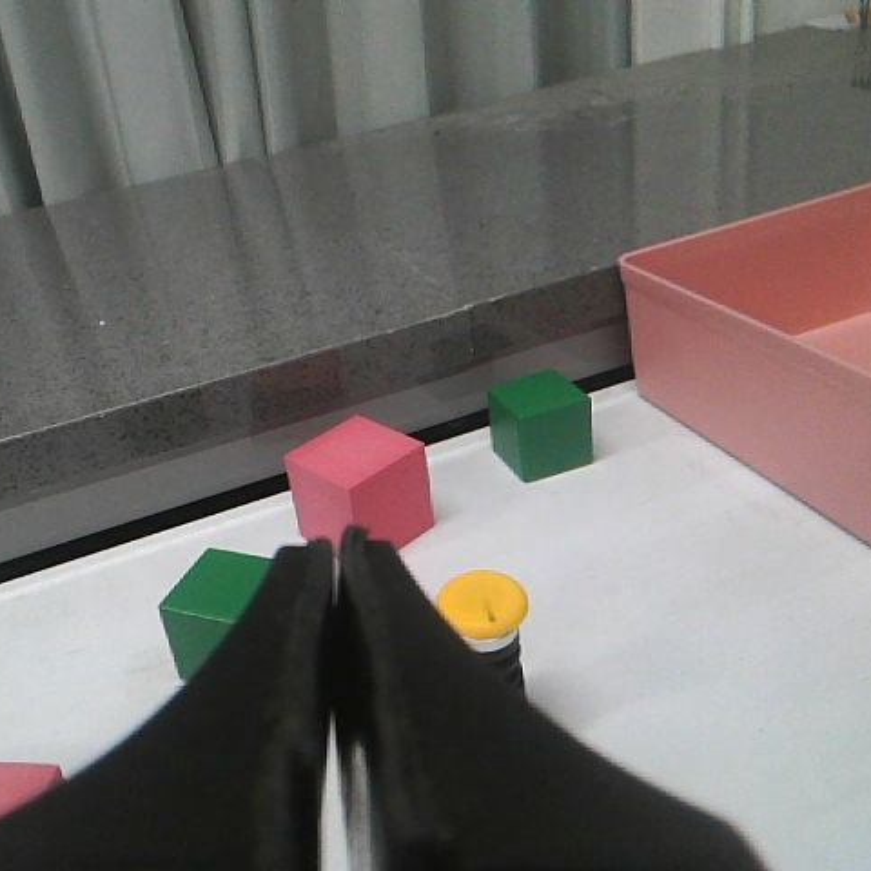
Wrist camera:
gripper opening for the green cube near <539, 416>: 6.5 cm
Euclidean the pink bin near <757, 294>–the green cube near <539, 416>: 19.9 cm
